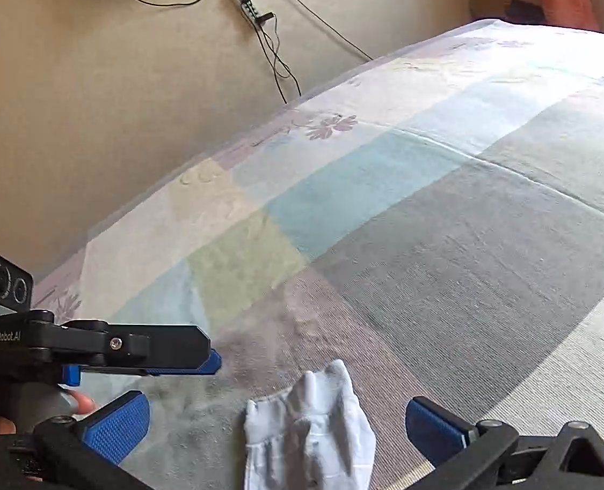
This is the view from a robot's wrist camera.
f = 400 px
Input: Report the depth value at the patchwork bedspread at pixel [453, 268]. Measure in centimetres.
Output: 32.5 centimetres
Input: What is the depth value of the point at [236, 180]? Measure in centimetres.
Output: 67.8 centimetres
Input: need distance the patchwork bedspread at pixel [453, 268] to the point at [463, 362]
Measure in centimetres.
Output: 9.5 centimetres
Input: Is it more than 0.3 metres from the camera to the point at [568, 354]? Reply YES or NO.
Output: NO
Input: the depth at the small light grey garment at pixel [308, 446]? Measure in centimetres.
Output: 24.2 centimetres
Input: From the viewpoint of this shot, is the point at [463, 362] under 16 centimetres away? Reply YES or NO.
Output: NO
